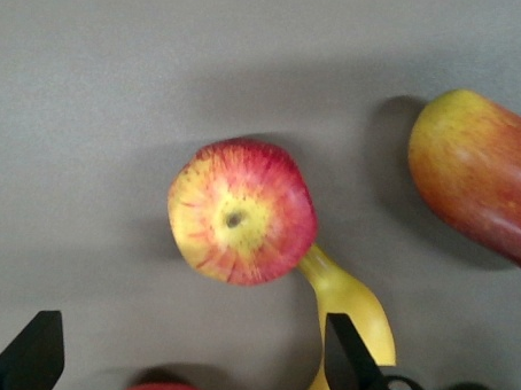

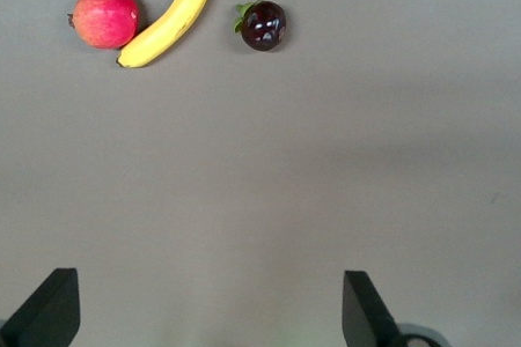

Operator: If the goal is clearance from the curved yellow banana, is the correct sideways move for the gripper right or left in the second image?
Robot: right
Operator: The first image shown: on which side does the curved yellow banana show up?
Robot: right
